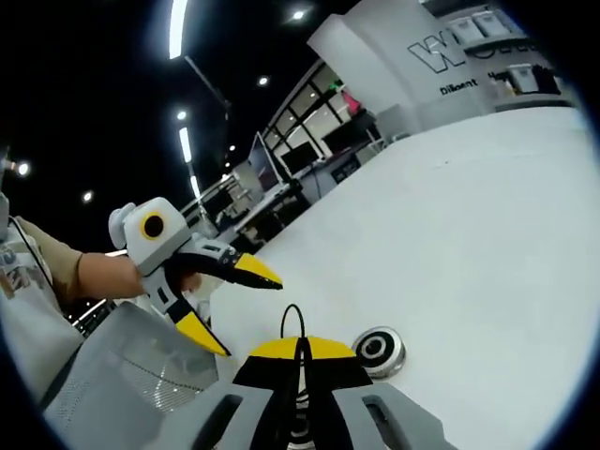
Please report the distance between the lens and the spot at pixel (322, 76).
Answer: roughly 8 ft
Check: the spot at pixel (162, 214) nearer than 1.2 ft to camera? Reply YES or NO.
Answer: YES
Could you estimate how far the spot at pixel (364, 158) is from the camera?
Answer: roughly 7 ft
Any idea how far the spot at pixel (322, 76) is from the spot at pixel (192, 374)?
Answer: roughly 12 ft
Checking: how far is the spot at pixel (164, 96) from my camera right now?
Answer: roughly 5 ft
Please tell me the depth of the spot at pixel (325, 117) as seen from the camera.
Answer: roughly 10 ft
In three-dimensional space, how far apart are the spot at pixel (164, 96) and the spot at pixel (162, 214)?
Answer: roughly 8 ft
